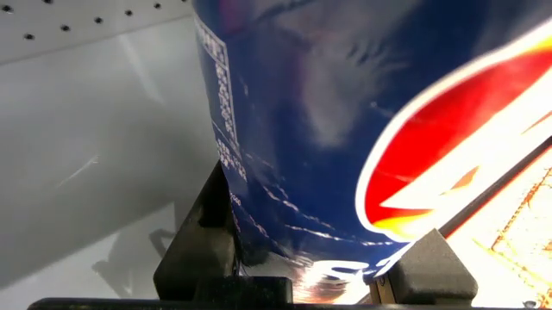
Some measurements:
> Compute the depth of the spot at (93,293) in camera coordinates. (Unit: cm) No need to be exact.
Somewhere near 16 centimeters.
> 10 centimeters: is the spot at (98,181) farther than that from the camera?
yep
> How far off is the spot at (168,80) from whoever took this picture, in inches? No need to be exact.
Looks like 9 inches.
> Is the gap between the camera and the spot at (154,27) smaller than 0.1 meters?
nope
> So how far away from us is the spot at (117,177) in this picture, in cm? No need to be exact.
Estimated at 19 centimeters.
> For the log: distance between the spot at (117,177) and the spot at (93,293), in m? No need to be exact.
About 0.07 meters apart.
